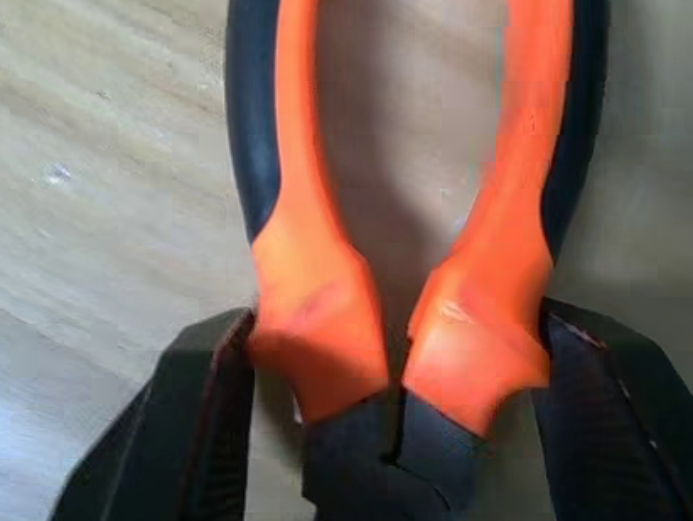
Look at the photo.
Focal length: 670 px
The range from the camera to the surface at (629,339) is 7.9 centimetres.
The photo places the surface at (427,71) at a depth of 10.9 centimetres.
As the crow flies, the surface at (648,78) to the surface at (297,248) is 7.0 centimetres.
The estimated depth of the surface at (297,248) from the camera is 8.8 centimetres.
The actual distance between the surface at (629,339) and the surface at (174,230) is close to 6.8 centimetres.
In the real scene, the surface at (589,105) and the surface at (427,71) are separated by 2.8 centimetres, point to point.
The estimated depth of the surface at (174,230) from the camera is 10.5 centimetres.
